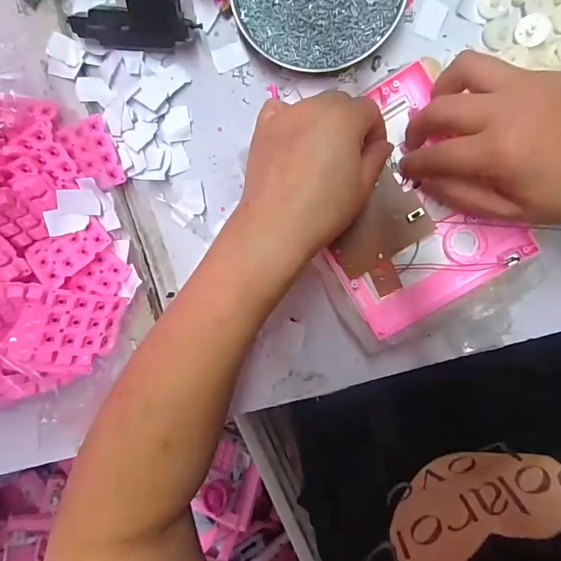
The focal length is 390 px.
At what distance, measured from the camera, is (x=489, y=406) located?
1.272ft

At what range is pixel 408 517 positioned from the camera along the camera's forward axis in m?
0.248

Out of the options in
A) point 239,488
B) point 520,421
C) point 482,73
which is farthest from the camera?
point 239,488

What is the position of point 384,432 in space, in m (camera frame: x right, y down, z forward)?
(0.109, 0.154, 0.425)

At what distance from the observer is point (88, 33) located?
1.015 feet

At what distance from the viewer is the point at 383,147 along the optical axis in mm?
258

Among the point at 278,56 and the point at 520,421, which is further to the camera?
the point at 520,421

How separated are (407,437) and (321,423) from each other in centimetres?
9.1

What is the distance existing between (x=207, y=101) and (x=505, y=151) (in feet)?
0.793

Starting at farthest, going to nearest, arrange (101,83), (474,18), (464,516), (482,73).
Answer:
(101,83) > (474,18) > (464,516) > (482,73)

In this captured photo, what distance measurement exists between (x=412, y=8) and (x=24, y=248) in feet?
1.212

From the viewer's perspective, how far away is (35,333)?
1.015 feet

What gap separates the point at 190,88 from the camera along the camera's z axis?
32.5 cm

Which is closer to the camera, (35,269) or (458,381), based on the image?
(35,269)

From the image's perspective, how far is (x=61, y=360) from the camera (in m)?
0.325

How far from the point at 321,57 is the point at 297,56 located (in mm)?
19

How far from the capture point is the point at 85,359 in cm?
33.3

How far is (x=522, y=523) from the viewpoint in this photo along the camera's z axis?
21.2cm

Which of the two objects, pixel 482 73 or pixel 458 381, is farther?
pixel 458 381

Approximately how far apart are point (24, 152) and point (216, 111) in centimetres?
14.9

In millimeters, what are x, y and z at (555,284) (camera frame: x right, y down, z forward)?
(225, 2, 311)

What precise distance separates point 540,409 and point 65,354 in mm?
408

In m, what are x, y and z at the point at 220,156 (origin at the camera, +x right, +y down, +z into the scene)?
(-0.051, -0.110, 0.335)
